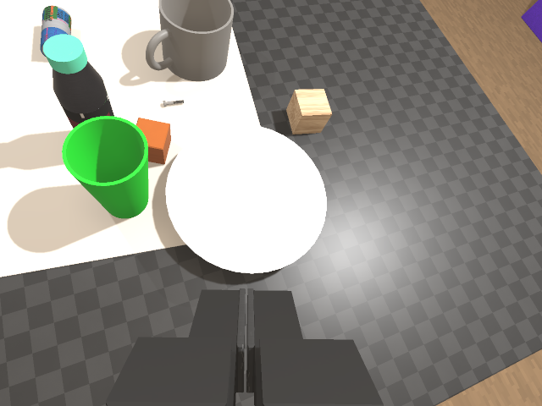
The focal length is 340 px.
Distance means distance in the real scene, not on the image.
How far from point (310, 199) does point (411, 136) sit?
20.7 cm

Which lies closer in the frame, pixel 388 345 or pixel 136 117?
pixel 388 345

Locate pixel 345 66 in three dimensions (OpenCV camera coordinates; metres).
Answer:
(0.114, -0.213, 0.532)

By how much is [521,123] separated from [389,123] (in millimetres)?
1789

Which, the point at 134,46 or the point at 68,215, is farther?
the point at 134,46

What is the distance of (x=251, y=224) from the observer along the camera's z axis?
38.9 centimetres

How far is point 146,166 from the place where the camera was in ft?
0.963

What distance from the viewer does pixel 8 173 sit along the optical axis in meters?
0.350

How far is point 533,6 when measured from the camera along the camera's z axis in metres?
2.179

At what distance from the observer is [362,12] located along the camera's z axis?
0.594 metres

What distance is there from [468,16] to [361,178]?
228.9cm

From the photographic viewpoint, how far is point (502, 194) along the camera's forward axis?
1.644ft

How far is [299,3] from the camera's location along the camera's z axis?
1.857ft

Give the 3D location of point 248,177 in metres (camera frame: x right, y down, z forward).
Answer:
(-0.028, -0.032, 0.412)

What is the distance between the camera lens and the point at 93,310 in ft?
1.052

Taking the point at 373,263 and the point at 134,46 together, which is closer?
the point at 373,263

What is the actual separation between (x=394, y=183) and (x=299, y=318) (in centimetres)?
22.6
